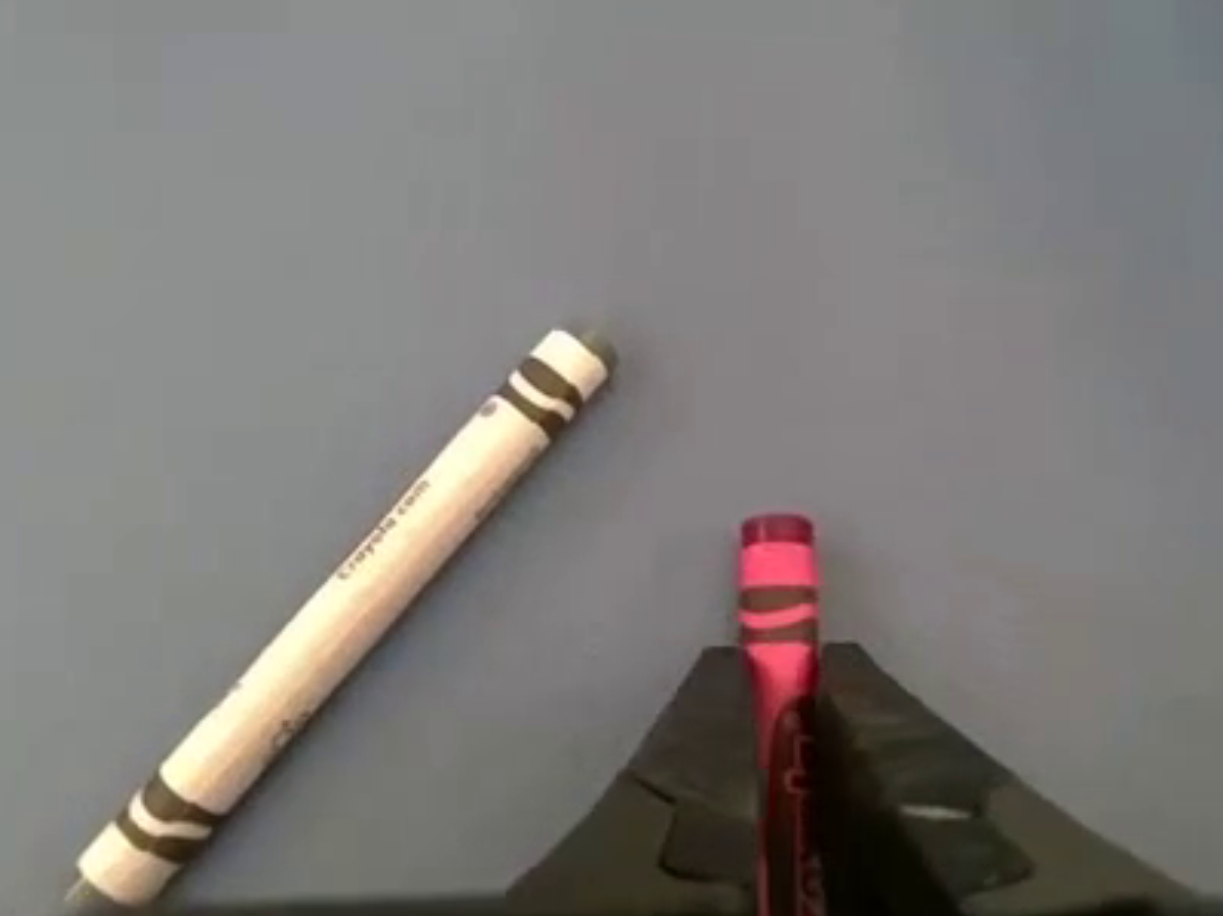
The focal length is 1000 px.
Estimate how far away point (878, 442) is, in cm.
12.1
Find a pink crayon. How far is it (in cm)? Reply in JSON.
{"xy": [780, 556], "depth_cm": 10.6}
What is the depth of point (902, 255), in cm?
12.9
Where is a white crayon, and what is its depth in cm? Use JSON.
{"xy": [154, 840], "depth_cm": 10.2}
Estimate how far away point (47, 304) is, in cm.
13.0
